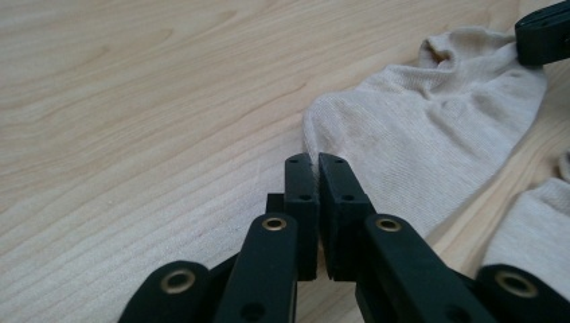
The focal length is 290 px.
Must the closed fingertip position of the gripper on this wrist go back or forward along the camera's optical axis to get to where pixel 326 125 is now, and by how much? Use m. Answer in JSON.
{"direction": "forward", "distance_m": 0.021}

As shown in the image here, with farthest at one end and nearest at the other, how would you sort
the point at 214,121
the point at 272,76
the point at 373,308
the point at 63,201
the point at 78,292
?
the point at 272,76, the point at 214,121, the point at 63,201, the point at 78,292, the point at 373,308

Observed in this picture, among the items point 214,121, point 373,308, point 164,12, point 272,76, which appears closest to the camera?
point 373,308

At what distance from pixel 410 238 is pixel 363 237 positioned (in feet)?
0.04

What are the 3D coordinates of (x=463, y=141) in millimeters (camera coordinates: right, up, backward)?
(92, 10, -149)

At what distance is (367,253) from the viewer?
0.07 m

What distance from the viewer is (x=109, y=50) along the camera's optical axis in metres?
0.19

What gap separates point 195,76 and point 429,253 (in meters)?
0.16

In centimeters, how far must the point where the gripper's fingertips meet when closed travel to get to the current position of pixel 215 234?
4.7

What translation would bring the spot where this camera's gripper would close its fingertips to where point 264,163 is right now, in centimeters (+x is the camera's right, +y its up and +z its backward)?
(-2.0, 0.7, -3.3)

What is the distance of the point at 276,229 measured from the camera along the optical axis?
0.07 metres

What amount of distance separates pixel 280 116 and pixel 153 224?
0.09 metres

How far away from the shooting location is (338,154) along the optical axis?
0.422 ft

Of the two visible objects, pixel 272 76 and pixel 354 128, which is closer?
pixel 354 128

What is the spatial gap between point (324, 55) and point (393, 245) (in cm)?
16.1

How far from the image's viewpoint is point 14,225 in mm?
123

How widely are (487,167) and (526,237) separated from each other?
34mm

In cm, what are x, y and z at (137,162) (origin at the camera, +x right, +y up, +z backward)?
(-7.3, 0.0, -14.3)

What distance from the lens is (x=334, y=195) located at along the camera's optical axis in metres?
0.08

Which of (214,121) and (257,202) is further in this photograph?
(214,121)

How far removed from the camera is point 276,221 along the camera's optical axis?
7.4 cm

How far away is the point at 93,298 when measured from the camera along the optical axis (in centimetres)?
10.9

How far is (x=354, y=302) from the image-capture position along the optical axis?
0.371 ft

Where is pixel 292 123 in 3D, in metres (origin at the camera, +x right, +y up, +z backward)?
(0.004, 0.021, -0.162)

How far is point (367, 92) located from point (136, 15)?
0.18 meters

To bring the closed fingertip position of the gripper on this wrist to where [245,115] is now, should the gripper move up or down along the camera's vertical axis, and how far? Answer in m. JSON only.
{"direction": "up", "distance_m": 0.034}
